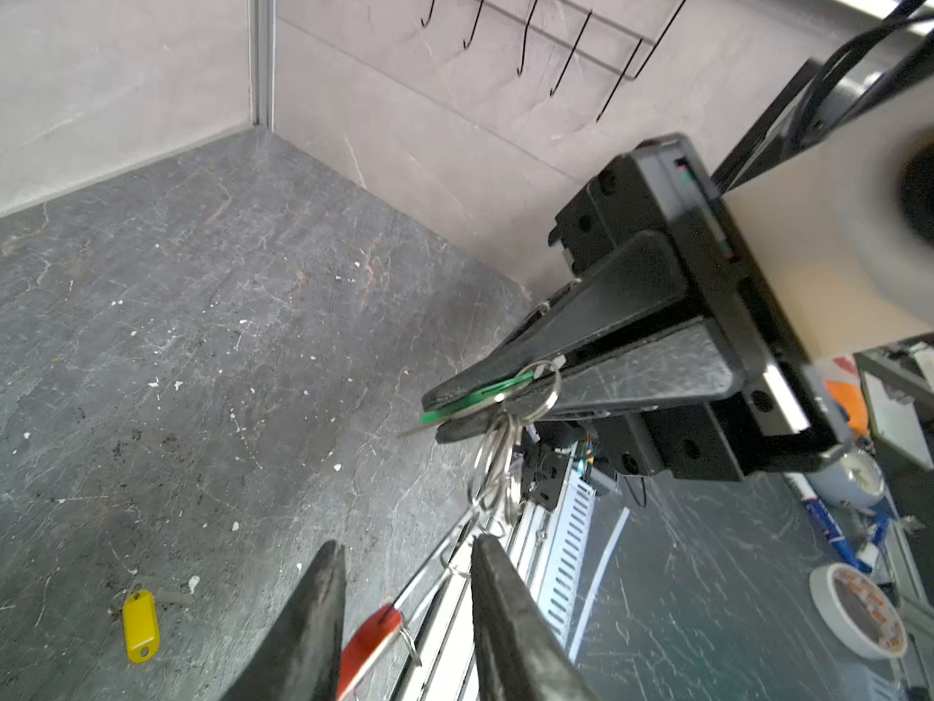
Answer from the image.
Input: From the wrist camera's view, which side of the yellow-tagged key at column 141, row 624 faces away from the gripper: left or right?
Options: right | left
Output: left
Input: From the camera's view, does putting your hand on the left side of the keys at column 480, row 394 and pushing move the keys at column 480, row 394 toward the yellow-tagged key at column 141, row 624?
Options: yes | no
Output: no
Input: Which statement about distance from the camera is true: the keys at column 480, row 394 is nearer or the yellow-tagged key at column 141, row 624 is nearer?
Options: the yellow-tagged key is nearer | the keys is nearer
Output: the keys is nearer
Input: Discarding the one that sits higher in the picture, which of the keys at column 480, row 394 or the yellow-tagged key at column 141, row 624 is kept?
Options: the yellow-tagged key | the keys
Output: the yellow-tagged key
